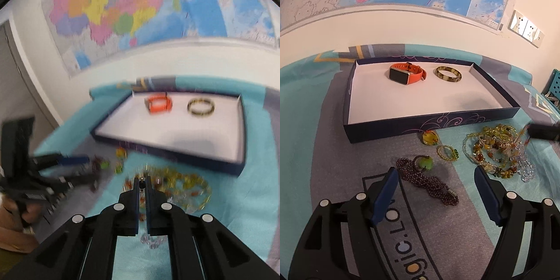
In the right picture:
<question>The yellow pendant near (430, 138): how wide?</question>
<answer>About 0.021m.</answer>
<question>For the orange smartwatch near (407, 73) and the dark blue tray near (389, 129), whose distance to the camera is larger?</question>
<answer>The orange smartwatch.</answer>
